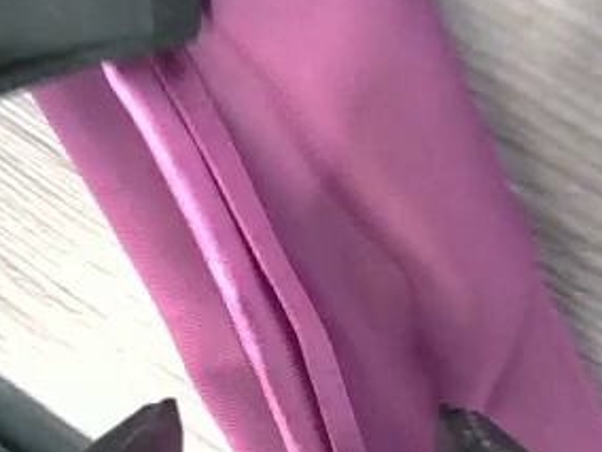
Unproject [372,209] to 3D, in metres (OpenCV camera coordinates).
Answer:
(0.015, -0.003, 0.173)

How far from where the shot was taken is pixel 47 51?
153mm

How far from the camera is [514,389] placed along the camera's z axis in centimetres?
17.0

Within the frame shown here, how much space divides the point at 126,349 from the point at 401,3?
0.116 metres

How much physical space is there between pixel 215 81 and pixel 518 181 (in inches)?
2.62

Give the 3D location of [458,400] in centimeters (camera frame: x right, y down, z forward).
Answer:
(3.3, 3.7, 17.1)

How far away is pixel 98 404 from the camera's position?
0.232 m

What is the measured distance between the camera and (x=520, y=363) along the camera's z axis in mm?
169

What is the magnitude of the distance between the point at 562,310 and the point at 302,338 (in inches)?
2.19

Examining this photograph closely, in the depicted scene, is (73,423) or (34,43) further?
(73,423)

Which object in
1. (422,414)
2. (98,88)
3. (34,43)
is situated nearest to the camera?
(34,43)

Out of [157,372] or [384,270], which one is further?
[157,372]

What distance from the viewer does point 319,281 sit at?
0.177 meters

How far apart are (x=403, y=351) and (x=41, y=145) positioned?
10.6 cm

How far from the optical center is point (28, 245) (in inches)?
8.85

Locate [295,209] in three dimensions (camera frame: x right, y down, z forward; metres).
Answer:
(-0.001, -0.003, 0.179)

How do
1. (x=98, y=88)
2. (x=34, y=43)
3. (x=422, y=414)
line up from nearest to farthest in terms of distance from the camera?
(x=34, y=43)
(x=422, y=414)
(x=98, y=88)

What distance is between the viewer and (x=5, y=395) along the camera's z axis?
26.3 cm

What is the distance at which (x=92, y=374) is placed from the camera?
230mm

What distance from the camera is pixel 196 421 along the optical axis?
0.221 meters

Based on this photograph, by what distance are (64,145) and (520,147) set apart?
10.6 centimetres
